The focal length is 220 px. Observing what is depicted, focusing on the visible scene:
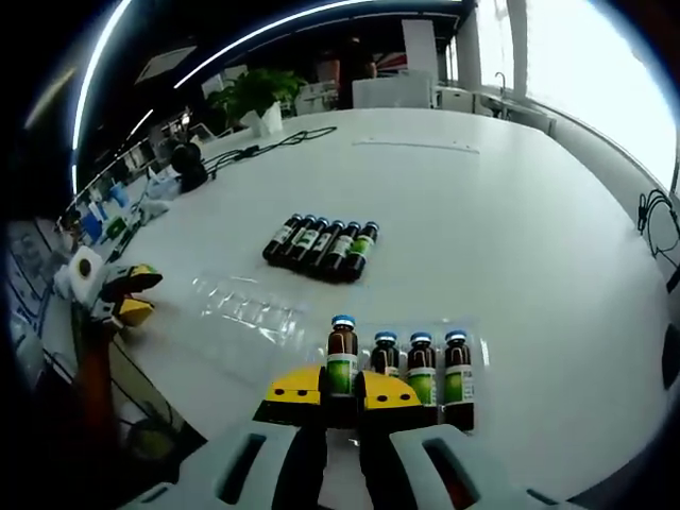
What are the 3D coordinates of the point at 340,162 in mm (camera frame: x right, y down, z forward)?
(-19, -190, 405)

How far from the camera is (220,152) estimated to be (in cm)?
76.4

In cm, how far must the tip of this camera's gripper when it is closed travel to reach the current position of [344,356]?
2.6

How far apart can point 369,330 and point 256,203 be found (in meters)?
0.285

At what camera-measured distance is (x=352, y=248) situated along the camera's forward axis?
0.211 metres

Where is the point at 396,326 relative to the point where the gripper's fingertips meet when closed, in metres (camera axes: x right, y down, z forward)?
(0.024, -0.004, 0.036)

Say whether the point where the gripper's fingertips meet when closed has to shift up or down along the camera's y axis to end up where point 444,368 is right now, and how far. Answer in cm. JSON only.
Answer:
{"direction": "down", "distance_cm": 2.0}

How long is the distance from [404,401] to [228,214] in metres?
0.371

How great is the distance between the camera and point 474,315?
0.519 ft

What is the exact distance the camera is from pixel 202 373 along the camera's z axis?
148 mm

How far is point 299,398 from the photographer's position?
0.239ft

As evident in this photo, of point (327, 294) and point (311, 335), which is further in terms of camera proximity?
point (327, 294)

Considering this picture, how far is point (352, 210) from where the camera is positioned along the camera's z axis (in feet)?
0.920

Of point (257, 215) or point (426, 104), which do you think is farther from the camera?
point (426, 104)

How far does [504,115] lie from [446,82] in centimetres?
421.5

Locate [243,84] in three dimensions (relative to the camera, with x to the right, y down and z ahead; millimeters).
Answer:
(-398, -655, 572)

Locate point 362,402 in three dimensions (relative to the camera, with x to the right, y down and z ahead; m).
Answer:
(0.005, 0.057, 0.076)

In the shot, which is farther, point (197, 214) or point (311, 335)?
point (197, 214)

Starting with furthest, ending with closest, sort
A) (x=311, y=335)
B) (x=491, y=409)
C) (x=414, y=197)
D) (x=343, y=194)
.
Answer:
(x=343, y=194) > (x=414, y=197) > (x=311, y=335) > (x=491, y=409)

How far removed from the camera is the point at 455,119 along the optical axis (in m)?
0.638

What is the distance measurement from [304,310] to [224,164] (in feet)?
2.145

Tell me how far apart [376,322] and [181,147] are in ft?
2.138

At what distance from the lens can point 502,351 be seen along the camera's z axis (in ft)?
0.431

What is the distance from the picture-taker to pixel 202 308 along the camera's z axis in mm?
200

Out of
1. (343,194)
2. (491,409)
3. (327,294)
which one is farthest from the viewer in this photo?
(343,194)

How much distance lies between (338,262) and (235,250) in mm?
150

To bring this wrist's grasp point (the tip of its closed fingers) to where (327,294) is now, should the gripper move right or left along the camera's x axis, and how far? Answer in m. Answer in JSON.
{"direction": "left", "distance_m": 0.031}
